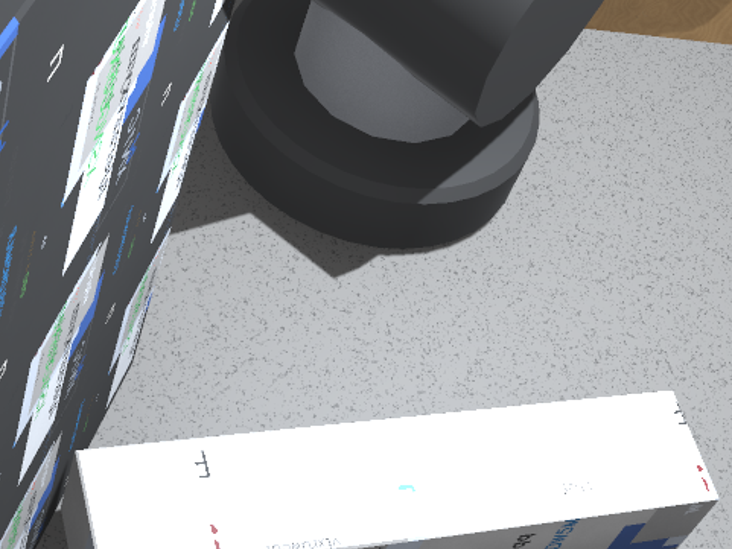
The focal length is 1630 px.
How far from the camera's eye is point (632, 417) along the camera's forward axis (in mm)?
557

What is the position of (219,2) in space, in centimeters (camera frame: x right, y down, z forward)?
(-3.6, -6.7, 40.5)

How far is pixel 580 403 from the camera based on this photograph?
0.55 m

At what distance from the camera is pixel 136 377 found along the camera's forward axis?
1.827 feet

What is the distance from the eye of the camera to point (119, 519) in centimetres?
48.2

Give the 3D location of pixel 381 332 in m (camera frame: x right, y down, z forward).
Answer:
(0.006, 0.021, 0.597)

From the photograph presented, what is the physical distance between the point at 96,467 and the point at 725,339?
270mm

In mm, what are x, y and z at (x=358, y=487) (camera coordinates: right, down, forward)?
(-2, 67, 510)

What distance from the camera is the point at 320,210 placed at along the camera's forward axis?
605 mm

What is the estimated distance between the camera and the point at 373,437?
52.4cm

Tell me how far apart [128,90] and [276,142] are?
26.5cm

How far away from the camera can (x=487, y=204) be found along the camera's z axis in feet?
2.04

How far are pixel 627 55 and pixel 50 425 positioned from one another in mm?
389

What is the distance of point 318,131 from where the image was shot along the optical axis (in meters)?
0.60

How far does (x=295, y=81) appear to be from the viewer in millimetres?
613

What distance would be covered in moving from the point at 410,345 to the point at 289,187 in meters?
0.07
